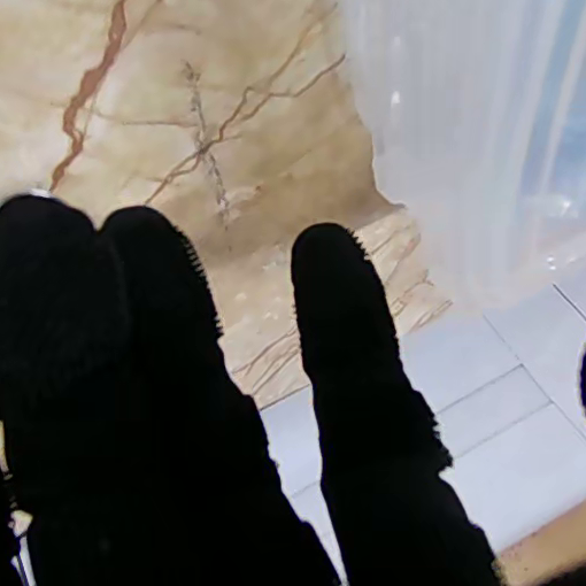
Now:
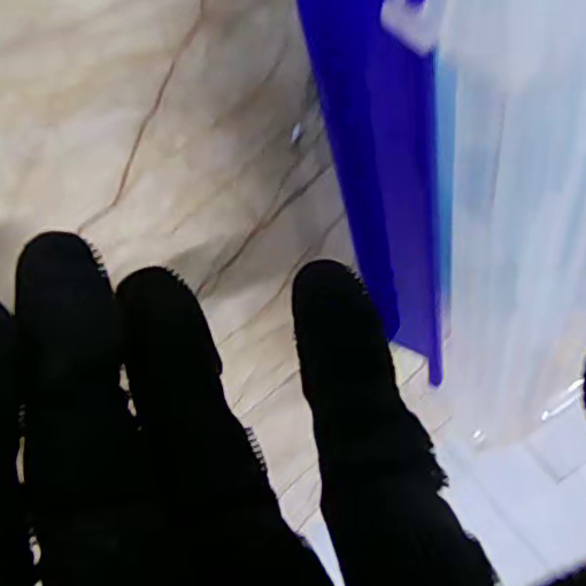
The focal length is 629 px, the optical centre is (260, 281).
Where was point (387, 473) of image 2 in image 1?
on the gripper
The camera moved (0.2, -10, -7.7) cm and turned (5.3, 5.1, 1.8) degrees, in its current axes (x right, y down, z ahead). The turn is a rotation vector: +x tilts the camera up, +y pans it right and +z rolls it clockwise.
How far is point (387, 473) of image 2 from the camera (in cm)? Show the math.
Match in image 1: it moves with the camera, so can't triangulate
Depth by eye ~ 10.8 cm
